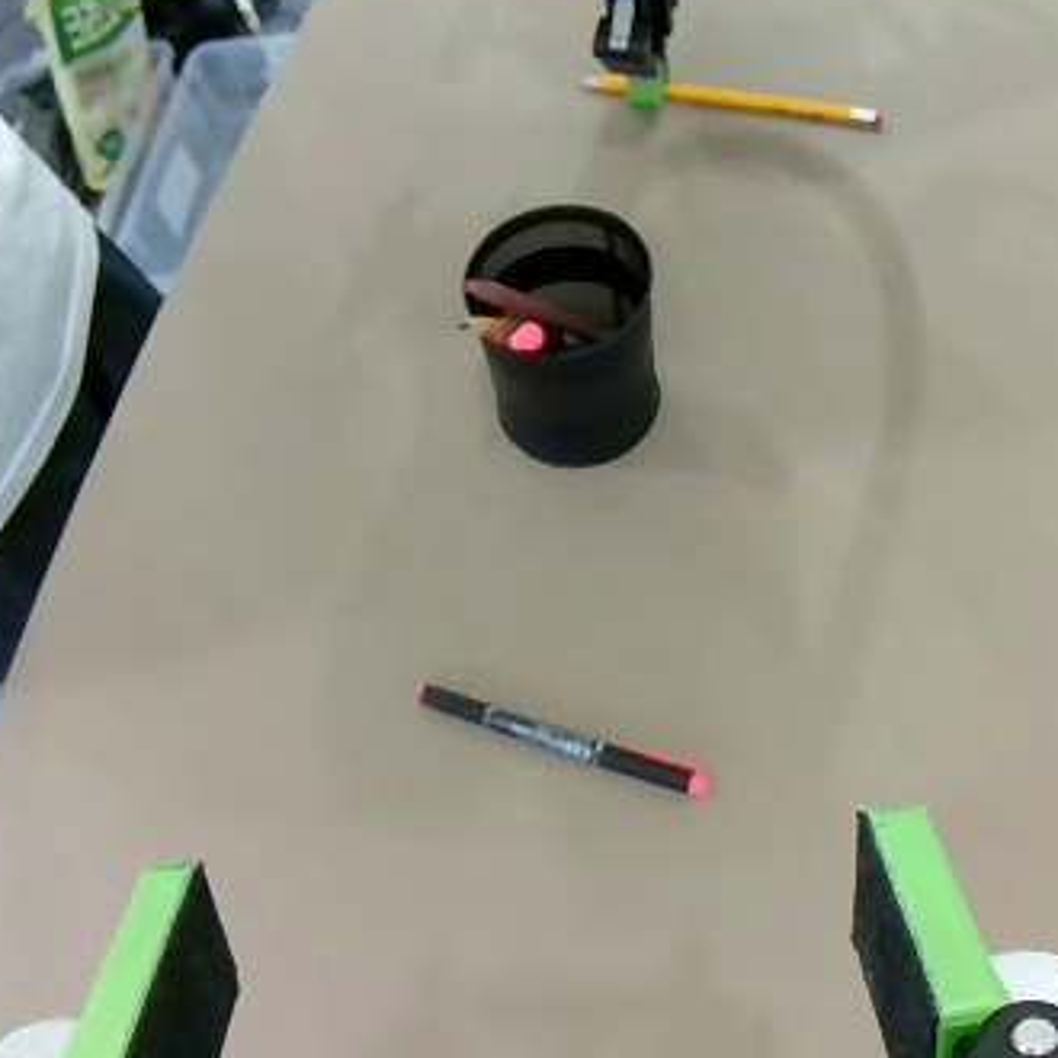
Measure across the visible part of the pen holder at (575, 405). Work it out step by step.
Actual size: about 12.4 cm
Edge pixels: (543, 208), (603, 461)
Size in pixels = sqrt((603 - 543)^2 + (461 - 208)^2) = 260 px
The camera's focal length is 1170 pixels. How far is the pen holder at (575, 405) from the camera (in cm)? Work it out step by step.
Distance = focal length * actual size / size in pixels = 1170 * 12.4 / 260 = 55.8 cm
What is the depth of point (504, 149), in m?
0.664
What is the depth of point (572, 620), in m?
0.539
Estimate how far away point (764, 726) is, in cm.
50.6
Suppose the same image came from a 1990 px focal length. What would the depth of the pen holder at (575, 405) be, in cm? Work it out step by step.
Distance = focal length * actual size / size in pixels = 1990 * 12.4 / 260 = 94.9 cm
